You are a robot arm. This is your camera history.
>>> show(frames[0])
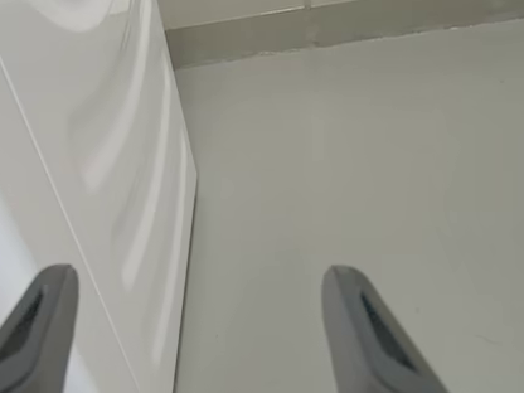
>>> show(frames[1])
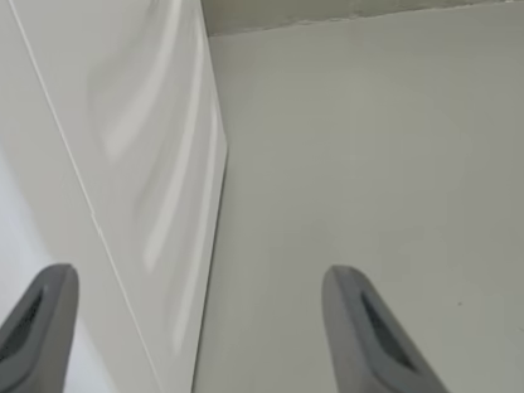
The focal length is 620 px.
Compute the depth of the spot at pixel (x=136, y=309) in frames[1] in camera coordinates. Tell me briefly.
Approximately 371 mm.
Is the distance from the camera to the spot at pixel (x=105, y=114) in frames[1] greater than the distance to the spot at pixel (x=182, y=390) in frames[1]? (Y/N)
N
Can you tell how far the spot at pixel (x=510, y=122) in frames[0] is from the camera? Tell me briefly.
Estimated at 787 mm.
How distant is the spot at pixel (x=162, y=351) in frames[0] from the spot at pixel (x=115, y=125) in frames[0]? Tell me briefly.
Estimated: 203 mm.
